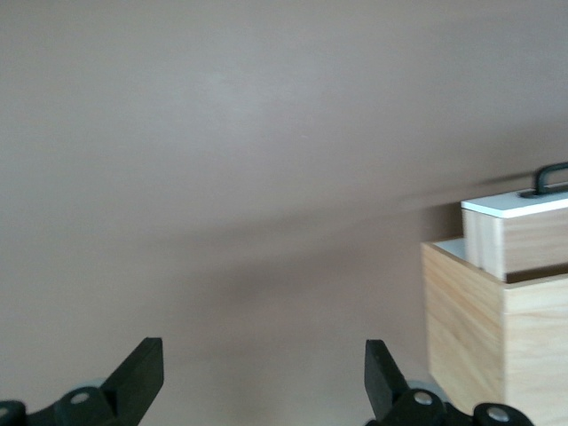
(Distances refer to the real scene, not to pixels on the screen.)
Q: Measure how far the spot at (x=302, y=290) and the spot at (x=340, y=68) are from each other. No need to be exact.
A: 36 cm
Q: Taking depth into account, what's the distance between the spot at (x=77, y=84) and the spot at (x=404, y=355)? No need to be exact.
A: 69 cm
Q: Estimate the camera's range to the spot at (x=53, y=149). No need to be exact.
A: 50 cm
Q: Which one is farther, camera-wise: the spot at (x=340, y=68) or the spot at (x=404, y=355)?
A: The spot at (x=404, y=355)
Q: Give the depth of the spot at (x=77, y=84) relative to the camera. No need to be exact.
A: 49 cm
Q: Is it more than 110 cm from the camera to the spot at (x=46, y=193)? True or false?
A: False
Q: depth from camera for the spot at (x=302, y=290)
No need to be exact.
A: 58 cm
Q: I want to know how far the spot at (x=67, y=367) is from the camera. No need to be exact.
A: 58 cm
